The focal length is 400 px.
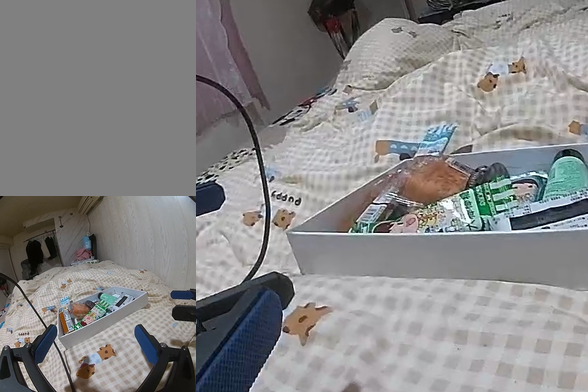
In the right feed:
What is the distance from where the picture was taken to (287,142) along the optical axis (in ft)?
2.73

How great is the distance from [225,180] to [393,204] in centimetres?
52.2

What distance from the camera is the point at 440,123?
55.9 centimetres

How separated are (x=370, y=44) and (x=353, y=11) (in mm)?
1399

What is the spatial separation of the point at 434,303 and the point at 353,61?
98.5cm

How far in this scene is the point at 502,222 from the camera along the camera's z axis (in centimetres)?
26.3

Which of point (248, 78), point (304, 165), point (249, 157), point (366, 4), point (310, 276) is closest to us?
point (310, 276)

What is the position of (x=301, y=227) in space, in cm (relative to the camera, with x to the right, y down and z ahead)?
(-7.6, 2.6, 32.9)

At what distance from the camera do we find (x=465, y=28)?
45.74 inches

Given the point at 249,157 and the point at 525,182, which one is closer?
the point at 525,182

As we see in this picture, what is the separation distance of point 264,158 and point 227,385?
77.5 cm

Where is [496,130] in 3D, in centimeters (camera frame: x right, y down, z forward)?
(11.7, -7.4, 44.1)

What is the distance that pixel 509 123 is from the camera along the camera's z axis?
45.7 centimetres

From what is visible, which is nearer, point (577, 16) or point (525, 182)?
point (525, 182)

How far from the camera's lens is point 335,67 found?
2.34 m

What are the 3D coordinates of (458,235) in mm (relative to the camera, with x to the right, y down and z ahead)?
(38, 23, 231)

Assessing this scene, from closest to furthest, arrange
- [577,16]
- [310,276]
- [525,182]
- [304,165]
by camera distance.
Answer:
[310,276] < [525,182] < [304,165] < [577,16]

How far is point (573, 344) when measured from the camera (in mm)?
158

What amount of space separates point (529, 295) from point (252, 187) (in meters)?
0.56

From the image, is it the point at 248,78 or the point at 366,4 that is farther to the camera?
the point at 366,4

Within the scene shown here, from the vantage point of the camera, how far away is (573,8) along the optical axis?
1037 mm

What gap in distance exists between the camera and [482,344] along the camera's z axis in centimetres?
18.1

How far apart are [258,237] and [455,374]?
15.01 inches
